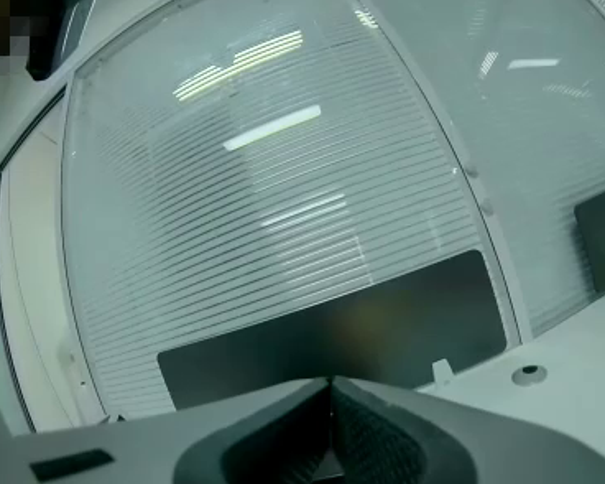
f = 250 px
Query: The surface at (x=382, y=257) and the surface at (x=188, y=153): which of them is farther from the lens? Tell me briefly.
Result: I'd go with the surface at (x=188, y=153).
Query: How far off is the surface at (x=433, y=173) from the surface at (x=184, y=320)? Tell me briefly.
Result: Somewhere around 27.3 inches.
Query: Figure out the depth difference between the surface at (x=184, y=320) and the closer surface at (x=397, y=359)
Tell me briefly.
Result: Something like 5.3 inches.
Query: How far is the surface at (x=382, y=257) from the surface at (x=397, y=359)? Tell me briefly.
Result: Around 8.6 inches, point to point.
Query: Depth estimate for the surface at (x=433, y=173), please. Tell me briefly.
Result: About 20.2 inches from the camera.
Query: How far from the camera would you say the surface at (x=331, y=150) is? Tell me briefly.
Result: Roughly 22.4 inches.
